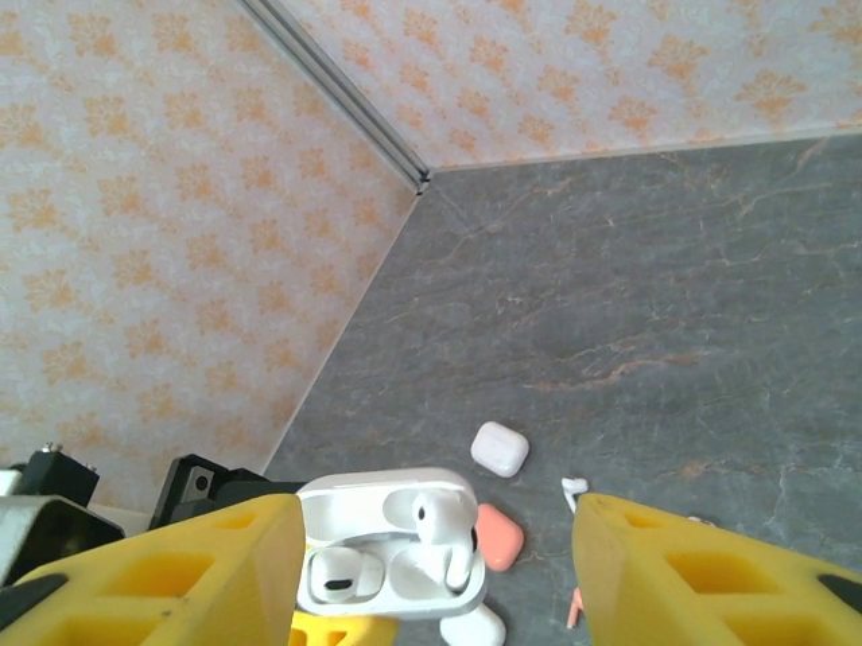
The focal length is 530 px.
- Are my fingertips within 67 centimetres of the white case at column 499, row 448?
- yes
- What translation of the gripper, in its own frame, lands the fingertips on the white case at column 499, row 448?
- right by 6.1 centimetres, down by 26.7 centimetres, forward by 33.8 centimetres
